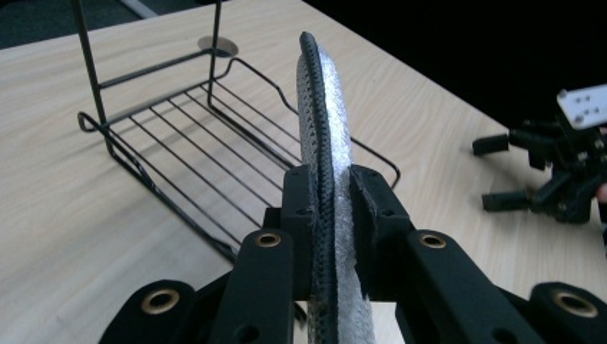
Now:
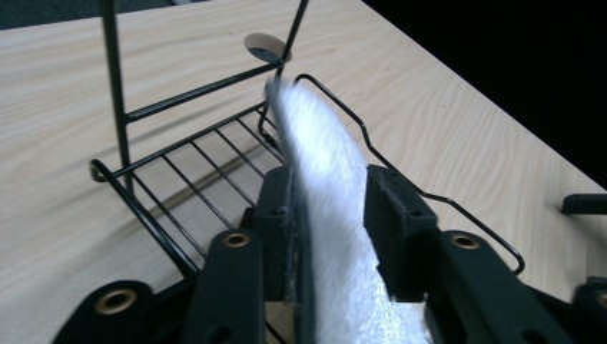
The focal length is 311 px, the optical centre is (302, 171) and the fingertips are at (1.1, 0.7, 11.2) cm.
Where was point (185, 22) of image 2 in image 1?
[148, 32]
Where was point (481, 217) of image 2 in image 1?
[397, 160]
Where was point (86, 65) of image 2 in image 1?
[71, 68]
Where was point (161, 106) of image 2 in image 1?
[124, 78]
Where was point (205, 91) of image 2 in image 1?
[156, 68]
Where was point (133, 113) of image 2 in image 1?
[104, 83]
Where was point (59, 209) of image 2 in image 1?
[61, 161]
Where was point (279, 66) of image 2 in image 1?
[212, 52]
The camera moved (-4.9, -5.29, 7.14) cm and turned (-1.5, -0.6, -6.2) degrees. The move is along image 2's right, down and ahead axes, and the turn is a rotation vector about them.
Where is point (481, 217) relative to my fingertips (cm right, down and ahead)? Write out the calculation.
Same point in image 1: (397, 160)
Lens distortion: small
Without the rotation = (397, 160) rotated by (1.5, 0.6, 6.2) degrees = (402, 162)
Disparity in x = 402 - 481 = -79 px
Pixels from centre = 402 - 302 = 100 px
Depth = (focal length · move right - pixels from centre · move ahead) / disparity = (311 · (-4.9) - 100 · 7.14) / (-79) = (-1523.9 - 714) / (-79) = -2237.9 / (-79) = 28.3 cm
Right of the camera ≈ 16.5 cm
Down from the camera ≈ 4.2 cm
Offset = (right, down, depth) - fingertips = (16.5, 4.2, 28.3) - (1.1, 0.7, 11.2) = (15.4, 3.5, 17.1) cm
Between the fingers? no
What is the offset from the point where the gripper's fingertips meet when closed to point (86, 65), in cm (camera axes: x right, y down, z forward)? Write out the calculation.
Same point in image 1: (71, 68)
Lens distortion: small
Without the rotation = (71, 68) rotated by (1.5, 0.6, 6.2) degrees = (87, 35)
Disparity in y = 35 - 65 = -30 px
Pixels from centre = 35 - 171 = -136 px
Depth = (focal length · move down - pixels from centre · move ahead) / disparity = (311 · (-5.29) - (-136) · 7.14) / (-30) = (-1645.19 - (-971.04)) / (-30) = -674.15 / (-30) = 22.5 cm
Right of the camera = (x - centre x) · depth / focal length = (86 - 302) · 22.5 / 311 = -15.6 cm
Down from the camera = (y - centre y) · depth / focal length = (65 - 171) · 22.5 / 311 = -7.7 cm
Offset = (right, down, depth) - fingertips = (-15.6, -7.7, 22.5) - (1.1, 0.7, 11.2) = (-16.7, -8.4, 11.3) cm
Between the fingers? no
